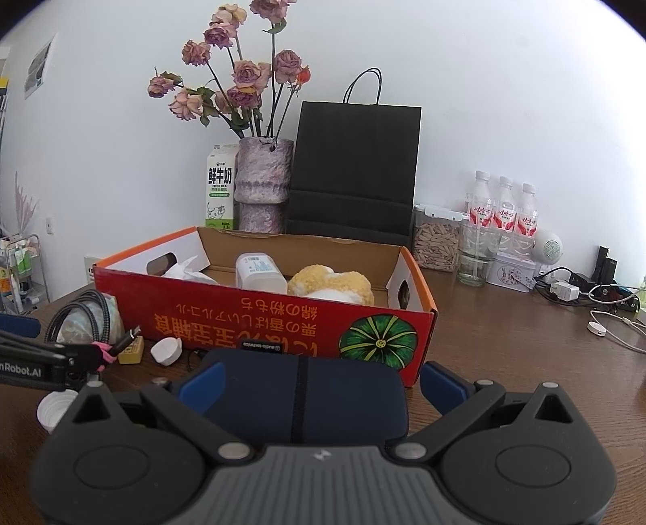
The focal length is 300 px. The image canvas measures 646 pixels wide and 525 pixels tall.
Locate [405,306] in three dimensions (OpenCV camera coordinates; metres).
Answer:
(0.086, 0.015, 0.308)

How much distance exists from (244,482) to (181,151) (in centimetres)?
92.6

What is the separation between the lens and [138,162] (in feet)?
2.59

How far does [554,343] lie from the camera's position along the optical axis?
320mm

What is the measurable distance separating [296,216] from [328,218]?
0.07 metres

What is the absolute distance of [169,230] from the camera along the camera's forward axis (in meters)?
0.84

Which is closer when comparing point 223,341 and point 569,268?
point 223,341

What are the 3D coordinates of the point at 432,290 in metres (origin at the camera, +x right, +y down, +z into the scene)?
(0.180, -0.002, 0.476)

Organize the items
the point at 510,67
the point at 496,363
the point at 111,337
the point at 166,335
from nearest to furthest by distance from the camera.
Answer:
the point at 111,337
the point at 166,335
the point at 496,363
the point at 510,67

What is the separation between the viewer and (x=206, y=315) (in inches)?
9.23

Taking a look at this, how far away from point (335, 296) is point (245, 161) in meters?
0.47

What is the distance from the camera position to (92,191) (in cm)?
87.8

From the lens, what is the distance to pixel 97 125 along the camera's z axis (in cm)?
77.7

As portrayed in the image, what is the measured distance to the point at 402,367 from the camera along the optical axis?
0.23 metres

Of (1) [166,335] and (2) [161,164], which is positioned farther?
(2) [161,164]

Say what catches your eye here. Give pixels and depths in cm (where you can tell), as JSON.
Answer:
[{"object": "red cardboard box", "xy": [283, 319], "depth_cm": 22.5}, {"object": "white lid", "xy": [51, 410]}, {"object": "jar", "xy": [436, 242], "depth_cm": 57.0}, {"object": "white cap", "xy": [166, 350], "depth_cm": 23.3}, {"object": "yellow block", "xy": [131, 350], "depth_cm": 22.3}, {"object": "navy pouch", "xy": [303, 400], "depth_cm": 17.0}]

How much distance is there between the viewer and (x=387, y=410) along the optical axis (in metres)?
0.17

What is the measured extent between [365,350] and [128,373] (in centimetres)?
20.1
